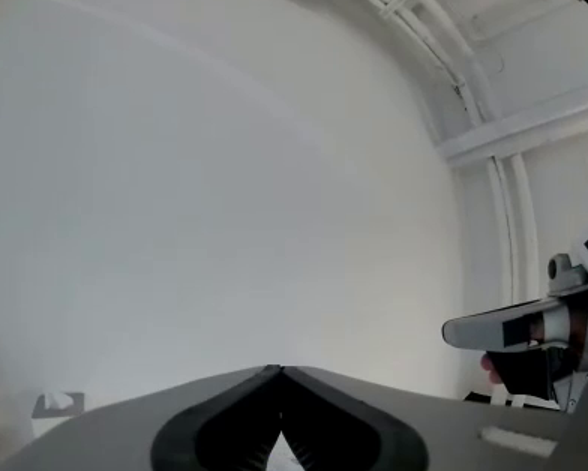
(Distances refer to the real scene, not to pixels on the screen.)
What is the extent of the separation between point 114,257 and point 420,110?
204.1 cm

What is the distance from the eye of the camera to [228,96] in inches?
26.59

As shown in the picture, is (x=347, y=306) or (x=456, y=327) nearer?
(x=456, y=327)

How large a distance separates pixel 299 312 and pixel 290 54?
1064 millimetres

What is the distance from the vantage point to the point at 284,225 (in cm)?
69.5

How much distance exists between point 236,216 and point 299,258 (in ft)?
0.765

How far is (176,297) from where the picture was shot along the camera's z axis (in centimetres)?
49.1

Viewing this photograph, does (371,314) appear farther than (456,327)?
Yes

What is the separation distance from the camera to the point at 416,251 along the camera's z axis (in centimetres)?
109.7

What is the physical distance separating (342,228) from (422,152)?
0.996 meters

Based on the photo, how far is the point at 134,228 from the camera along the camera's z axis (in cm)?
46.8

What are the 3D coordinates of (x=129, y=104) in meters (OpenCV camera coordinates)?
(-0.450, -0.384, 0.504)

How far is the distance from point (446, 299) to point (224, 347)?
133.5 cm

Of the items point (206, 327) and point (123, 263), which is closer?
point (123, 263)

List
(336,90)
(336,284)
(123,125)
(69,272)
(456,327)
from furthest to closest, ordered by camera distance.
(336,90)
(336,284)
(123,125)
(69,272)
(456,327)

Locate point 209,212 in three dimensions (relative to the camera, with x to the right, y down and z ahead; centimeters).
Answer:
(-22.4, -6.5, 57.7)

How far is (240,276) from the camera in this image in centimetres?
59.0

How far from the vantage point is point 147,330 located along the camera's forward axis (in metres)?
0.439

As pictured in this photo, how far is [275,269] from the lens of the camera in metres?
0.650

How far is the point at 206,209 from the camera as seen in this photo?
57.4 cm

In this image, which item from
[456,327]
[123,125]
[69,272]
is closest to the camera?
[456,327]

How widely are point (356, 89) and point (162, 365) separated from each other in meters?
1.416

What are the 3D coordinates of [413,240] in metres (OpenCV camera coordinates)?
(0.606, 0.019, 1.095)
